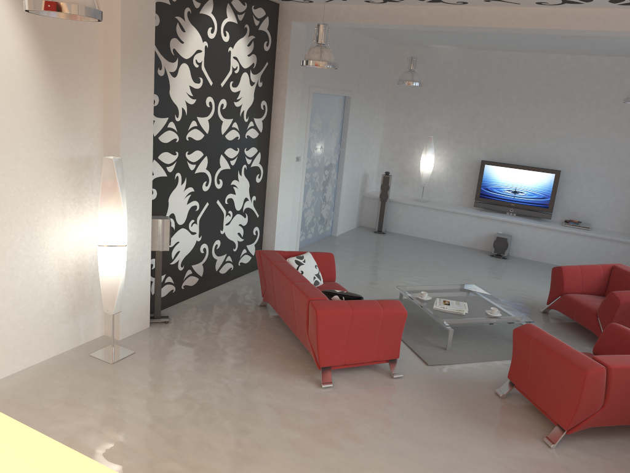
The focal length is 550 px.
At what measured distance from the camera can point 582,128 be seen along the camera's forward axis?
938 cm

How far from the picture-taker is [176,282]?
6.12 metres

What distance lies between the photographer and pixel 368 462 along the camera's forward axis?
3.79 metres

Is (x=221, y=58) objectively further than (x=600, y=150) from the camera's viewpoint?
No

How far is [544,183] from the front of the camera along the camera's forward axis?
9.60 metres

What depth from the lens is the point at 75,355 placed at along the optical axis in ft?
16.0

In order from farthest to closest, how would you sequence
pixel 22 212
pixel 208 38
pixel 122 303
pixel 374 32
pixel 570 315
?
pixel 374 32 → pixel 570 315 → pixel 208 38 → pixel 122 303 → pixel 22 212

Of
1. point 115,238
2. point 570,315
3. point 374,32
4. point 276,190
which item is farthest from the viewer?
point 374,32

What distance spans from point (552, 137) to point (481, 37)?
2508mm

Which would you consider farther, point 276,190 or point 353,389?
point 276,190

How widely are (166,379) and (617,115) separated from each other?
8.40 meters

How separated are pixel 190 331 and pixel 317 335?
1576 millimetres

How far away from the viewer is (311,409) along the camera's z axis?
4372 mm

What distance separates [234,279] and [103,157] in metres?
3.03

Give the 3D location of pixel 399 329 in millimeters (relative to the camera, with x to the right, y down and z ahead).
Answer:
(772, 850, 4978)

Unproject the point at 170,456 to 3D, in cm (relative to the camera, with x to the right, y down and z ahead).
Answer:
(-97, 148, 366)

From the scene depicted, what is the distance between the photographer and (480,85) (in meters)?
10.0

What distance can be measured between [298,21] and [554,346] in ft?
15.8

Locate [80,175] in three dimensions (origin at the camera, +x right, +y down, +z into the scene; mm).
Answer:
(-2015, -520, 4684)

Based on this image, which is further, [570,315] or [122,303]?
[570,315]

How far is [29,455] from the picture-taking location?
100cm

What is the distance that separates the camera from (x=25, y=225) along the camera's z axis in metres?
4.31

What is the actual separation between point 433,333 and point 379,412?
184 centimetres
